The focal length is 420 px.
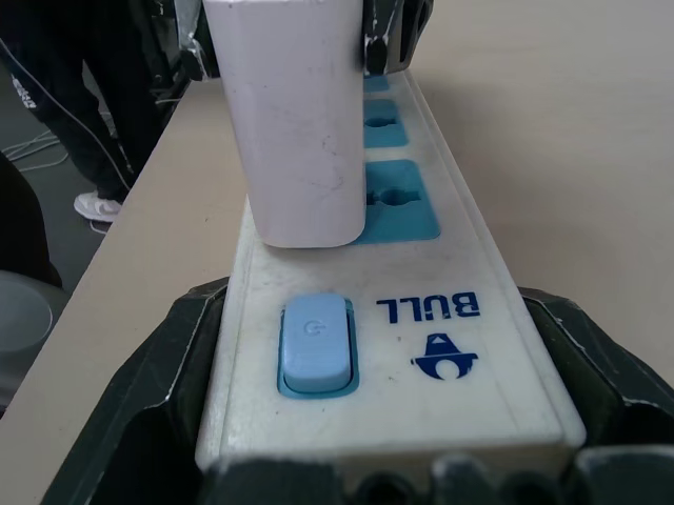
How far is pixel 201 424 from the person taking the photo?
6.2 cm

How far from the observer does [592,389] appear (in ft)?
0.206

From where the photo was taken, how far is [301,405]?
6.2 cm

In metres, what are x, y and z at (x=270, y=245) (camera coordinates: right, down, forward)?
(-0.013, -0.001, 0.086)

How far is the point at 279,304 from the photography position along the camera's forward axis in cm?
7.6

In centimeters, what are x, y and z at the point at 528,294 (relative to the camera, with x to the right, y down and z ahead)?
(4.0, 0.9, 8.4)

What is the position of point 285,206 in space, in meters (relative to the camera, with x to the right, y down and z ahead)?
(-0.009, -0.009, 0.079)

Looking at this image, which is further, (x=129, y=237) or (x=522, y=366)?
(x=129, y=237)

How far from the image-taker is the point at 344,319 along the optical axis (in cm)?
7.0

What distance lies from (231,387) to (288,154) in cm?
4.0

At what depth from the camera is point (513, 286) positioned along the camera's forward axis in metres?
0.076

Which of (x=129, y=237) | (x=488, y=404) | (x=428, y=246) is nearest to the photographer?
(x=488, y=404)

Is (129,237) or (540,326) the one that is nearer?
(540,326)

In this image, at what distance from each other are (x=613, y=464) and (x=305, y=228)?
5.9 centimetres

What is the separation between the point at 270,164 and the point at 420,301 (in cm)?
3.6

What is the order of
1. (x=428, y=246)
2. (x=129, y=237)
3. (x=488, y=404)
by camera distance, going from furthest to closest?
(x=129, y=237), (x=428, y=246), (x=488, y=404)

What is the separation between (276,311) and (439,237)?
0.037 meters

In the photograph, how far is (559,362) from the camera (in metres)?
0.069

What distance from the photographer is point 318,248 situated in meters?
0.086

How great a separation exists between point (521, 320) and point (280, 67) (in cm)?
5.7

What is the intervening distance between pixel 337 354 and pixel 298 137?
3.6 cm

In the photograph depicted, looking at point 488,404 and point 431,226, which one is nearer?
point 488,404

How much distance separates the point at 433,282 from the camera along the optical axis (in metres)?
0.077
